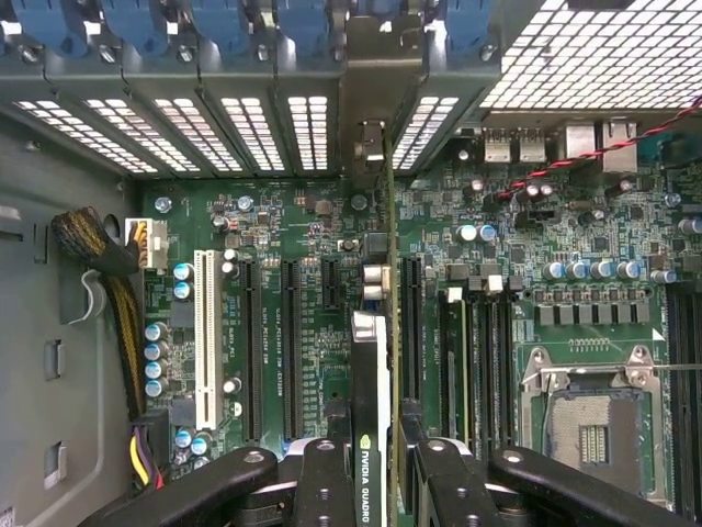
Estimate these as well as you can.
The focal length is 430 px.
Of point (506, 434) and point (472, 21), is the latter farther from the camera?
A. Yes
B. No
Answer: B. No
How much more depth does point (298, 397) have than point (48, 156)?
A. 1.6in
B. 2.5in
Answer: B. 2.5in
Give me the depth of the motherboard near (275, 231).
A. 18.0in
B. 8.8in
Answer: B. 8.8in
Not the pixel distance, the real one: how far is the motherboard near (275, 231) from point (506, 434)?
A. 6.2in
B. 13.2in
Answer: A. 6.2in
Compute the depth of point (404, 68) in camera coordinates.
A. 8.6in
B. 4.5in
Answer: B. 4.5in
Is the camera more than 9in away from point (437, 45)?
A. Yes
B. No
Answer: B. No
What depth does the camera see point (116, 63) at?
A. 2.2in
B. 1.1in
C. 4.5in
Answer: C. 4.5in
